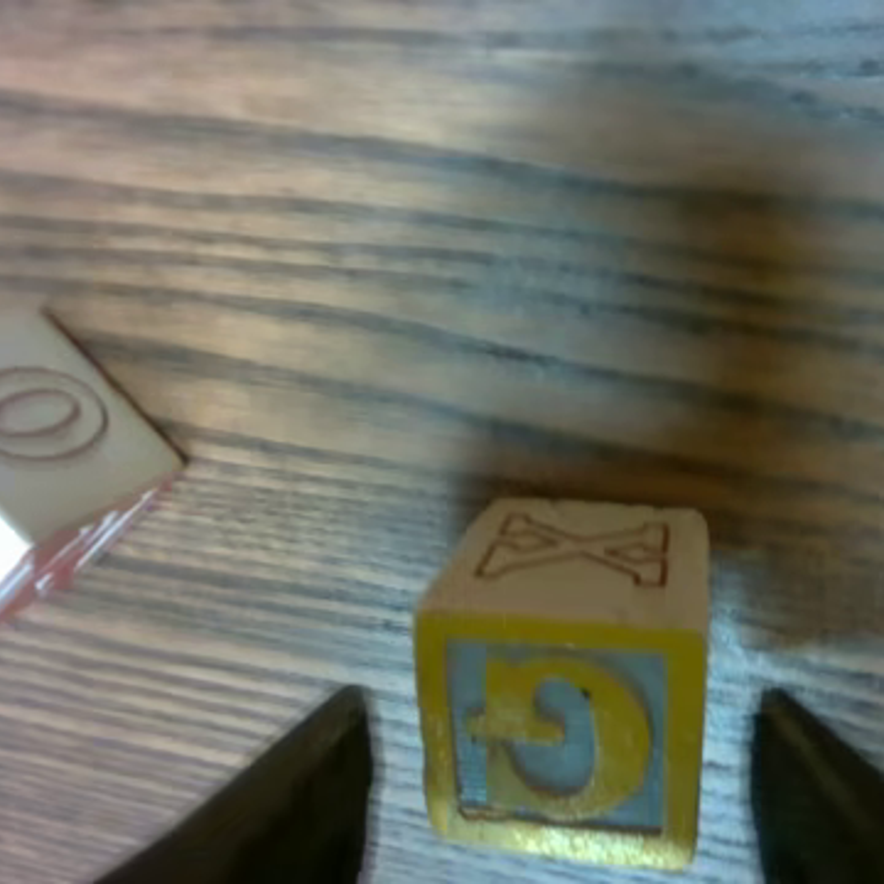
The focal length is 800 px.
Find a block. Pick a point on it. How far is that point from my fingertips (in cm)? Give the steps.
Where the fingertips would meet: at (556, 731), depth ≈ 9.5 cm
Block: at (561, 612), depth ≈ 8.0 cm
Ahead = object depth - fingertip depth = 8.0 - 9.5 = -1.5 cm
Right of the fingertips ≈ 0.0 cm
Down from the fingertips ≈ -1.7 cm
Distance = √(ahead² + right² + down²) = √((-1.5)² + 0.0² + (-1.7)²) = 2.3 cm
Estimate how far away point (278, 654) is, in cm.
12.4
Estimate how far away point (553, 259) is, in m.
0.100
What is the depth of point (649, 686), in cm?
7.9
